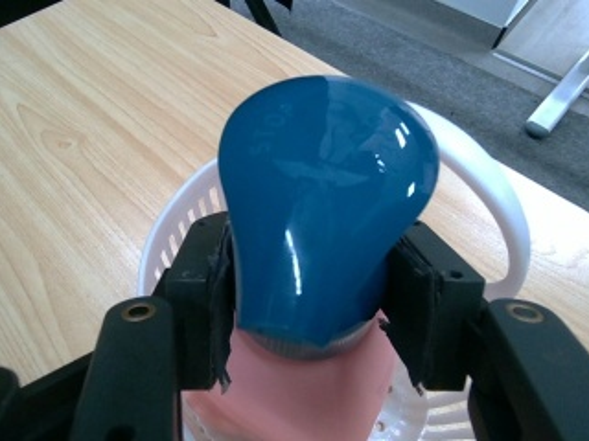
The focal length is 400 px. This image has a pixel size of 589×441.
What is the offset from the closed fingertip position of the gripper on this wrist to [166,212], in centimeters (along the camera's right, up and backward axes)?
(-4.7, 0.9, -2.6)

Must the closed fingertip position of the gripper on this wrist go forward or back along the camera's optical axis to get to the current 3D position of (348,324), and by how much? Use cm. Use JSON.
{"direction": "back", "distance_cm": 3.4}

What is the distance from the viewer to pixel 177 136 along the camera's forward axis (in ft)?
0.94

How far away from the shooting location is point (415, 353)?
0.266 feet

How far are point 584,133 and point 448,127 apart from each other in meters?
1.38

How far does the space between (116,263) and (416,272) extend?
19.9 cm

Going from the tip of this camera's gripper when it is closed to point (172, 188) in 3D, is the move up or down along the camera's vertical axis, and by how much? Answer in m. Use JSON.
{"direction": "up", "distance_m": 0.028}

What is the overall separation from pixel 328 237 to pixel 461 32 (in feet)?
5.22

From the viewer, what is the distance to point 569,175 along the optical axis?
1.12 meters

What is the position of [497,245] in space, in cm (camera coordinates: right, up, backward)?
(12.6, -1.5, -25.6)

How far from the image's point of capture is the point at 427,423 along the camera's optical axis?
0.19 m

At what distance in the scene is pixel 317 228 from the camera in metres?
0.07

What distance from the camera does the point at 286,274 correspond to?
0.07 meters

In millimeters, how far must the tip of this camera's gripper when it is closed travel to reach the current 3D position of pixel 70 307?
168

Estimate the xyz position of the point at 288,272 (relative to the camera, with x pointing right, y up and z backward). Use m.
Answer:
(-0.001, -0.009, -0.071)

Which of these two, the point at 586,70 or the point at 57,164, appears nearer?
the point at 57,164

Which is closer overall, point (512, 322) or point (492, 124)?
point (512, 322)

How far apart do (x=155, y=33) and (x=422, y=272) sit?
0.36m

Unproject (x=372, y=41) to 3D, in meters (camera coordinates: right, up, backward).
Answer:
(0.267, 0.617, -1.389)

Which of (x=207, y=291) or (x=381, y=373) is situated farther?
(x=381, y=373)

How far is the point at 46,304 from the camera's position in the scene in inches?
8.45

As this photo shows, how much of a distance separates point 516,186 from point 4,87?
0.39m

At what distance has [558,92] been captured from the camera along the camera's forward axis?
48.53 inches

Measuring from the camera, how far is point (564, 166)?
3.723 feet

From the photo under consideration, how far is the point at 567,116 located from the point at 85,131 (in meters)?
1.38

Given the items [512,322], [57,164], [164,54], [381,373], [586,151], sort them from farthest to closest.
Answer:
[586,151] > [164,54] > [57,164] > [381,373] > [512,322]

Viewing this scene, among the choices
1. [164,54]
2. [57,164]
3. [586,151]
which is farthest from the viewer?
[586,151]
